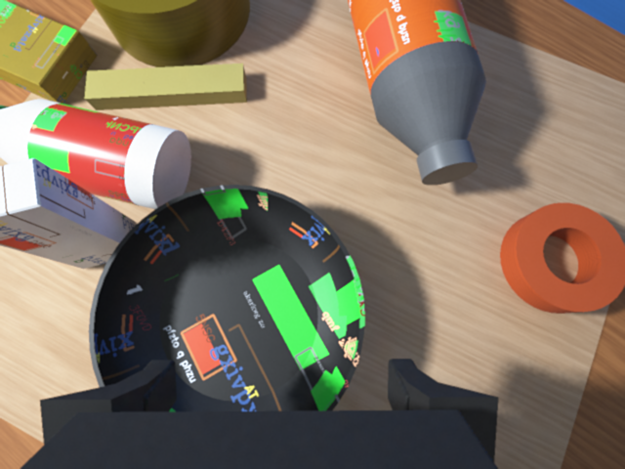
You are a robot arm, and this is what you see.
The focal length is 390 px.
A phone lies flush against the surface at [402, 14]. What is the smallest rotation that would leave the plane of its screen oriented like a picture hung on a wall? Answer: 64°.
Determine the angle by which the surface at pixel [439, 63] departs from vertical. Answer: 84°.
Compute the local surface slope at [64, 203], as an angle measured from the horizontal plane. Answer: 90°.
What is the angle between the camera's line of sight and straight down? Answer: 14°.
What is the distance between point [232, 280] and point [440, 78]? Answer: 15 centimeters.
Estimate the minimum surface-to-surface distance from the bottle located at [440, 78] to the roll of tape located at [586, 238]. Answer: 4 centimeters.
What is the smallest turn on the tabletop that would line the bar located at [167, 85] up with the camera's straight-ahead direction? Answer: 86°.
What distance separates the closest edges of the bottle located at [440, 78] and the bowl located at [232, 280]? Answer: 6 centimeters.
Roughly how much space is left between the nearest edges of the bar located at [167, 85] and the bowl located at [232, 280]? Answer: 8 centimeters.
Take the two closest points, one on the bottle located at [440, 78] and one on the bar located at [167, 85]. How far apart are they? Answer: 7 centimeters.
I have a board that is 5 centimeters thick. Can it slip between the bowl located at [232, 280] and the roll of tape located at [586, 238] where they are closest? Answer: Yes.
